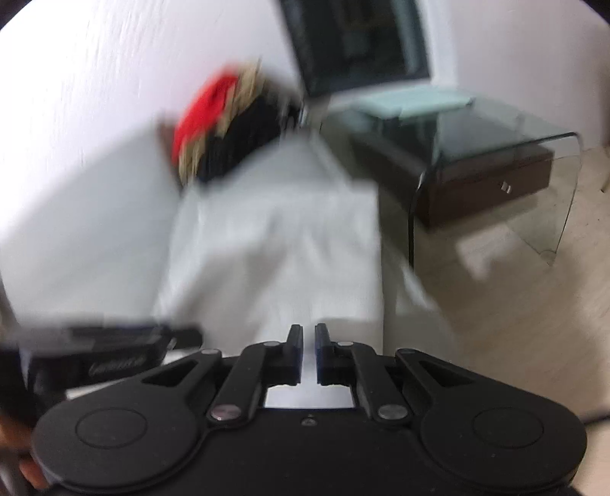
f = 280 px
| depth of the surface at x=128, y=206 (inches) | 22 |
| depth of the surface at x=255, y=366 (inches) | 3 |
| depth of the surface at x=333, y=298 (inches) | 8 |
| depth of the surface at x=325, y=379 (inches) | 4 |
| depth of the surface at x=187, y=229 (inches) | 16 |
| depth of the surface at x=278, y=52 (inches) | 22 |
